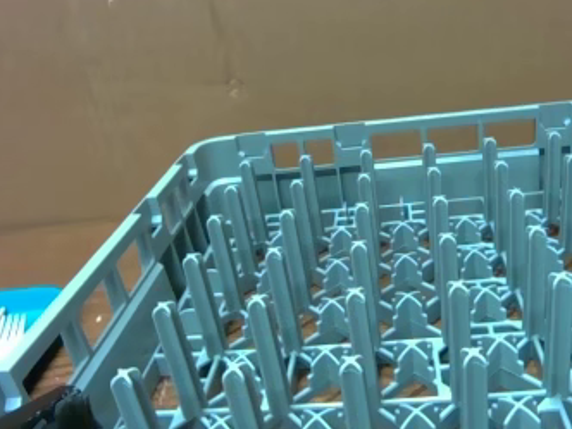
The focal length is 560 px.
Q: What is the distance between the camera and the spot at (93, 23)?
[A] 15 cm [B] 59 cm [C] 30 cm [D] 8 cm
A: B
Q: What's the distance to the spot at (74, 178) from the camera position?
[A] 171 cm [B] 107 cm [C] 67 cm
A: C
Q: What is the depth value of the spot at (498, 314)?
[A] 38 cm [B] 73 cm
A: A
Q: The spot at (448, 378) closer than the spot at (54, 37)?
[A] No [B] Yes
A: B
